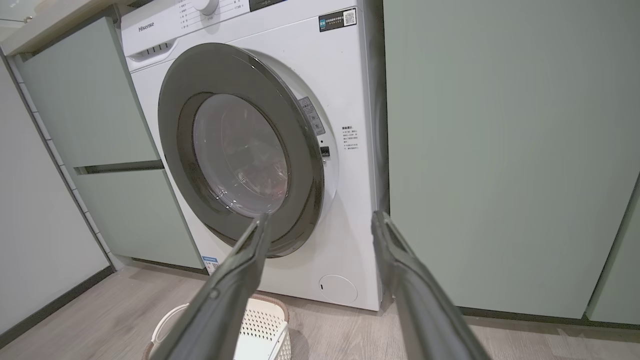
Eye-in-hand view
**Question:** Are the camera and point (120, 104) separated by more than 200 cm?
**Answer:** no

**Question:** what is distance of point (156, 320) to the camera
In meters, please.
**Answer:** 0.816 m

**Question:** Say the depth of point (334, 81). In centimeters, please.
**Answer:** 46.7 cm

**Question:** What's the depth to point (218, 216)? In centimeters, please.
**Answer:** 69.8 cm

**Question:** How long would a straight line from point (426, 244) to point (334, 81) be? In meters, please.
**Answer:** 0.407 m

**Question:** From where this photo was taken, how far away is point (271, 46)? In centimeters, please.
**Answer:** 47.9 cm

